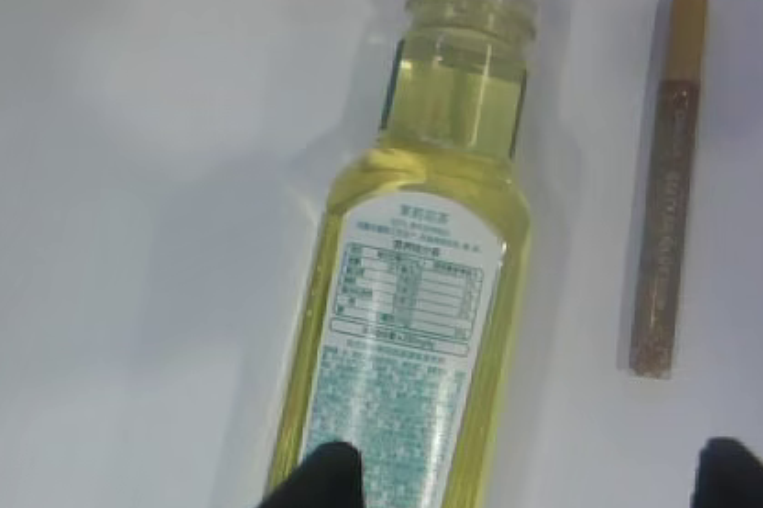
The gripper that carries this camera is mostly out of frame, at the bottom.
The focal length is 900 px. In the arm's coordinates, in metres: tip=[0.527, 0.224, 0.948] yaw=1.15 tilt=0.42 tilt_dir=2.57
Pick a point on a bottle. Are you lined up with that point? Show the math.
Bottle: at (415, 334)
Where the gripper would land: (491, 403)
Gap right in the image ≈ -0.021 m
Gap up in the image ≈ 0.019 m
Image right, in the arm's axes = (cos(yaw), sin(yaw)) = (cos(1.15), sin(1.15)) = (0.408, 0.913)
Image up, in the arm's axes = (-sin(yaw), cos(yaw)) = (-0.913, 0.408)
Move = gap right * image right + gap up * image up = -0.021 * (0.408, 0.913) + 0.019 * (-0.913, 0.408) = (-0.026, -0.011) m
Goal = tip + move = (0.527, 0.224) + (-0.026, -0.011) = (0.501, 0.213) m
Distance to move = sqrt((-0.026)^2 + (-0.011)^2) = 0.028 m
Lined up (within 0.02 m)? 0.028 >= 0.02, so no
